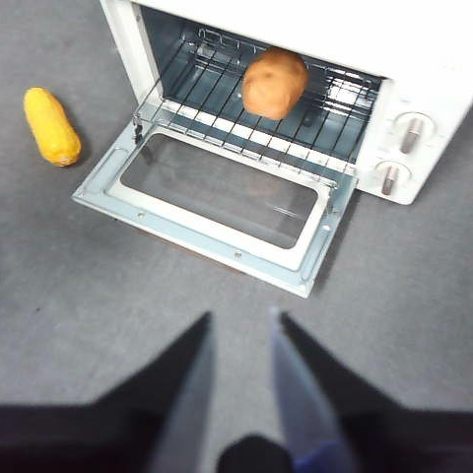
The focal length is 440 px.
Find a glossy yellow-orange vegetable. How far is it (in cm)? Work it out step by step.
Position in the image: (58, 142)
Edges: (34, 134), (66, 118)
Span in pixels = sqrt((66 - 34)**2 + (134 - 118)**2) = 36 px
Real span ~ 4.5 cm
Distance = focal length * real span / span in pixels = 440 * 4.5 / 36 = 55.0 cm
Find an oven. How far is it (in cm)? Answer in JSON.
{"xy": [246, 189], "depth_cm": 56.5}
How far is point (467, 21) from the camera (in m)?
0.393
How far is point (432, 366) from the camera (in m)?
0.465
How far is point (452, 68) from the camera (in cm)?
37.0
